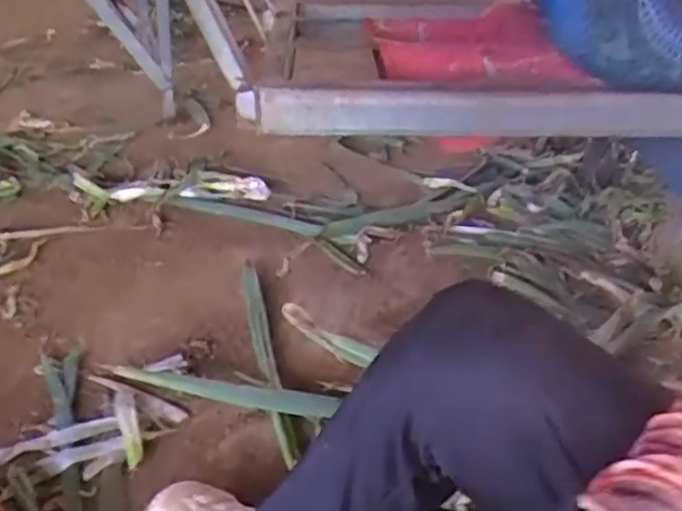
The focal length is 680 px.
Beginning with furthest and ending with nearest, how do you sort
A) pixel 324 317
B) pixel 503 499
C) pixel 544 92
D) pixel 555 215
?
pixel 555 215
pixel 324 317
pixel 544 92
pixel 503 499

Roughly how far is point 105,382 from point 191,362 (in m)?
0.132

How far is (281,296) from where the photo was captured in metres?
1.268

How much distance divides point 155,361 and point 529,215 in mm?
861

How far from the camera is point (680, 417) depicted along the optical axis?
0.369 metres

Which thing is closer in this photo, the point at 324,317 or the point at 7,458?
the point at 7,458

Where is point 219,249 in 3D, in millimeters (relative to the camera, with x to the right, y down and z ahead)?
(-253, -13, 1421)

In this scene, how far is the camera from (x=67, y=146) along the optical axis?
73.08 inches

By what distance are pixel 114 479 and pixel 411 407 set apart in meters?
0.562

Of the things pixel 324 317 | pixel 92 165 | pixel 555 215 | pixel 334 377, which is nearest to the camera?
pixel 334 377

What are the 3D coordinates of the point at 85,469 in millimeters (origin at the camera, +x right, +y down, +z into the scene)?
(-332, 279, 883)

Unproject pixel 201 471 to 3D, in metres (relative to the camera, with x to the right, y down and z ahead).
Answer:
(-0.179, 0.279, 0.874)

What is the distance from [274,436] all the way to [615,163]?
130.5 cm

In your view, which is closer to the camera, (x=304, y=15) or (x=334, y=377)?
(x=334, y=377)

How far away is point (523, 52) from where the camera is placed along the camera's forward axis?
134.6 centimetres

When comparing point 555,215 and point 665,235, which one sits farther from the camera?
point 555,215

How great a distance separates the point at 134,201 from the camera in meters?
1.555

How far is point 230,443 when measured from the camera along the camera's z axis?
93.1 centimetres

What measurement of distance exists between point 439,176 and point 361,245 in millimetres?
420

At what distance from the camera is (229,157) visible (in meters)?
1.946

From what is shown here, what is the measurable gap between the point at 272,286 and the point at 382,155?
67.8cm

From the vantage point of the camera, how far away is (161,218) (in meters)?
1.483

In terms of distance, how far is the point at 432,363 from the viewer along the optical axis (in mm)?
442
